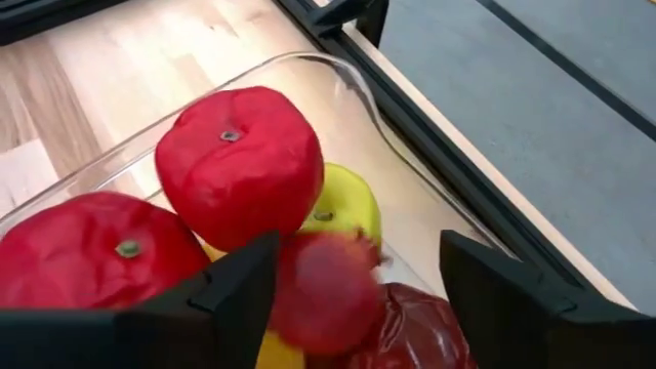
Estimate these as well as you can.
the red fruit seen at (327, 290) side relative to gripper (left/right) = left
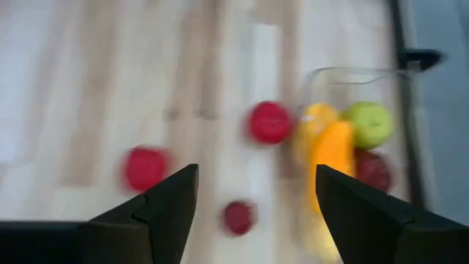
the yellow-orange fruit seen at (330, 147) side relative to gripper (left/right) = right
